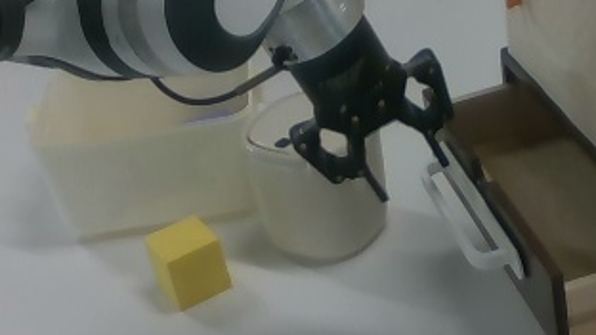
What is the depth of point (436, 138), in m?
0.994
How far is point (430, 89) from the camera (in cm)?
95.7
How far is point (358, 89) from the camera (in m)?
0.908
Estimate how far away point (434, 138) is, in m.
0.993
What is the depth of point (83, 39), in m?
0.807
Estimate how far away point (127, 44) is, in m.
0.784
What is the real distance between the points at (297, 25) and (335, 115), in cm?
11.3
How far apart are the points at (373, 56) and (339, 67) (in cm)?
3.3
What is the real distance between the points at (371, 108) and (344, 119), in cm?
2.4
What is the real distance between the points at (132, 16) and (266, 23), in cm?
8.8
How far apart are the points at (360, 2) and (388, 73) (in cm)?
7.4
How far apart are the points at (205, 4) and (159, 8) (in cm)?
3.0
